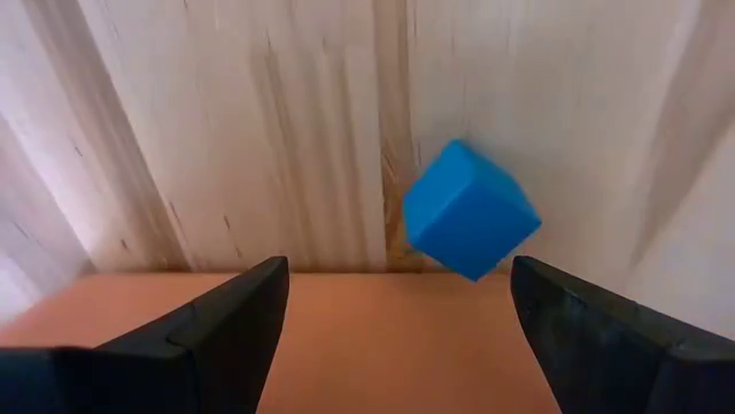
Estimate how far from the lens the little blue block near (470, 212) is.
11.1 centimetres.
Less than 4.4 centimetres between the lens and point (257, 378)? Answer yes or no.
no
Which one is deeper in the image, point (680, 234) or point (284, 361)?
Point (680, 234), I'd say.
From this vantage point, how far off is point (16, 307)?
Estimated at 18.2 centimetres.
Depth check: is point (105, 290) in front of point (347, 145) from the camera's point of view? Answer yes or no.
no
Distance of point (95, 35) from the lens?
Approximately 11.4 centimetres.
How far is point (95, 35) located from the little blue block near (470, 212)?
Best guess: 12.7 centimetres.
